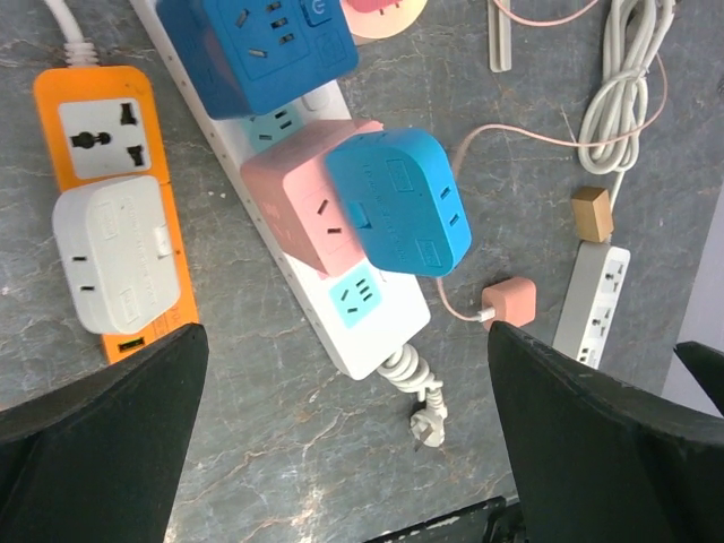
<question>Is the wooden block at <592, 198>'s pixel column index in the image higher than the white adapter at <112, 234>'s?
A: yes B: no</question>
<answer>A</answer>
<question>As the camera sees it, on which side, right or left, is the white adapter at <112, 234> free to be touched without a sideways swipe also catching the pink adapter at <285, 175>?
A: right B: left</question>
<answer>B</answer>
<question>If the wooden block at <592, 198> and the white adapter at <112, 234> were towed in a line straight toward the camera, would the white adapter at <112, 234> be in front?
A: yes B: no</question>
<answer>A</answer>
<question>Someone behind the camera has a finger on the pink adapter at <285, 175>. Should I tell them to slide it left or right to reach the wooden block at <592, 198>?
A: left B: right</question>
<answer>B</answer>
